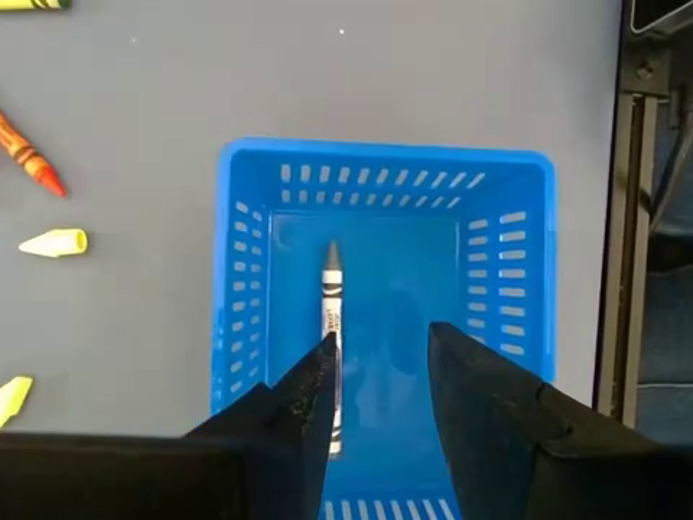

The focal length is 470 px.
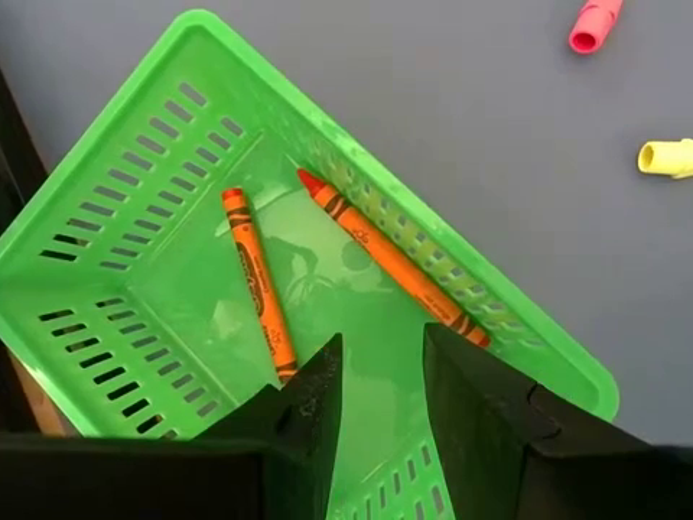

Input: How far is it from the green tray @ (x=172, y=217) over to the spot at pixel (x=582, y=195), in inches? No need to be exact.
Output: 6 inches
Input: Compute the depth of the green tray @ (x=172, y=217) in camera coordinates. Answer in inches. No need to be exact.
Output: 7 inches
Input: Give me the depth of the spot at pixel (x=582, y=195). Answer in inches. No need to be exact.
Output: 7 inches
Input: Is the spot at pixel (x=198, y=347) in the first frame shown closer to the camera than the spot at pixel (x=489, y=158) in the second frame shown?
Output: no
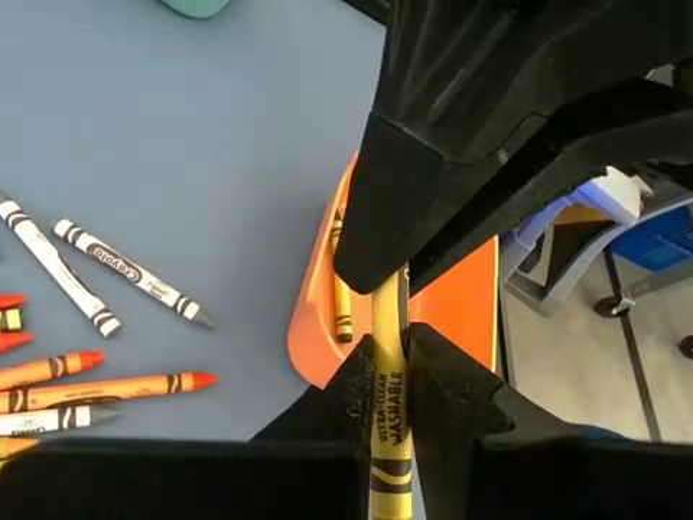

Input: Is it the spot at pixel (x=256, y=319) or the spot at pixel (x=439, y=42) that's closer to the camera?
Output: the spot at pixel (x=439, y=42)
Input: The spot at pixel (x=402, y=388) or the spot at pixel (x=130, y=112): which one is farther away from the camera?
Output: the spot at pixel (x=130, y=112)
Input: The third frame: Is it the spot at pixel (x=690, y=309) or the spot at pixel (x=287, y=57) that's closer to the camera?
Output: the spot at pixel (x=287, y=57)
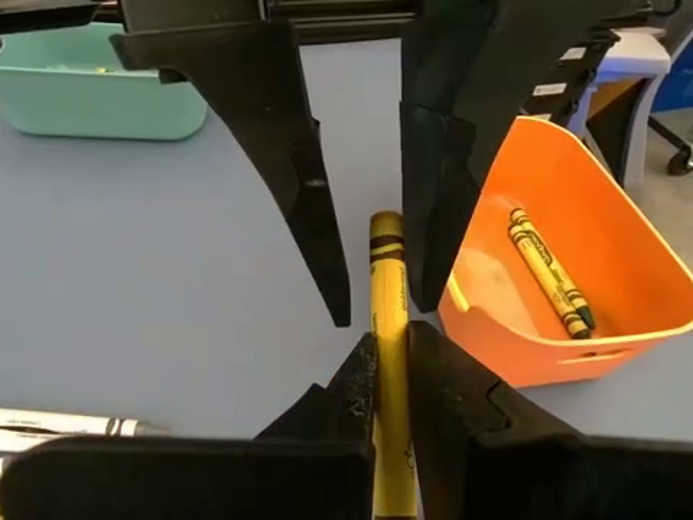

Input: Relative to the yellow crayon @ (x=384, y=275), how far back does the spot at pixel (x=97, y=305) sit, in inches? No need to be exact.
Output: 5 inches
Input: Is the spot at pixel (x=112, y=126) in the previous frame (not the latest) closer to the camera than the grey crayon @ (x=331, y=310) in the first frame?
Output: no
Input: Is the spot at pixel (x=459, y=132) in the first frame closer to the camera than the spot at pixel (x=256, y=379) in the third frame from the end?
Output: no
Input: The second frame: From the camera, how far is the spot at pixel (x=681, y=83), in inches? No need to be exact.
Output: 6 inches
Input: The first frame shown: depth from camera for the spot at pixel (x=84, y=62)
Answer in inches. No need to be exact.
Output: 8 inches
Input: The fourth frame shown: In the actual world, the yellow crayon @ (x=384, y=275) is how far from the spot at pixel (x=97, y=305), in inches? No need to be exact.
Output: 7 inches
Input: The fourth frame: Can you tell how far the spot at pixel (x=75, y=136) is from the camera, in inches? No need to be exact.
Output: 13 inches
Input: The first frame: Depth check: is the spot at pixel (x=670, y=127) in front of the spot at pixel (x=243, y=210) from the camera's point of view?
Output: no
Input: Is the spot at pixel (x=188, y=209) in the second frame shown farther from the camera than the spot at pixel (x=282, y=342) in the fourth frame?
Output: no
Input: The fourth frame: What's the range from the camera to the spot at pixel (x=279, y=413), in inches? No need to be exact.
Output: 8 inches
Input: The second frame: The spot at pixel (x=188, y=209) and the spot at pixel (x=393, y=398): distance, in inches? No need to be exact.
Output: 4 inches
